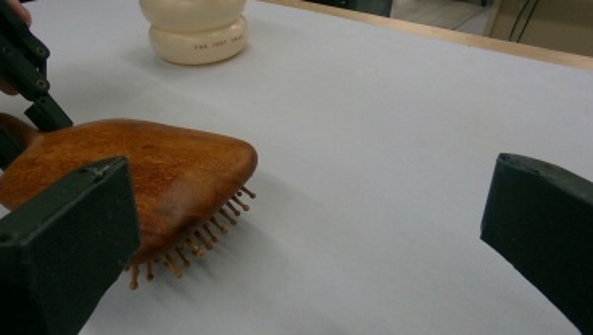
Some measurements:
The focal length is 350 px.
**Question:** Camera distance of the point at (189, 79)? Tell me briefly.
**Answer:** Somewhere near 32.4 cm.

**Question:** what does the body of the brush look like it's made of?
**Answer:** it looks like it's made of polished brown wood.

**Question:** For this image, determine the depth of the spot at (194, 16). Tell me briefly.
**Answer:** 31.3 cm, roughly.

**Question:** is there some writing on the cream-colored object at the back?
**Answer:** yes, there's a line of small lettering near its base.

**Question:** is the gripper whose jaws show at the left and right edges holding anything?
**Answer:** no, its jaws are wide open with nothing gripped between them.

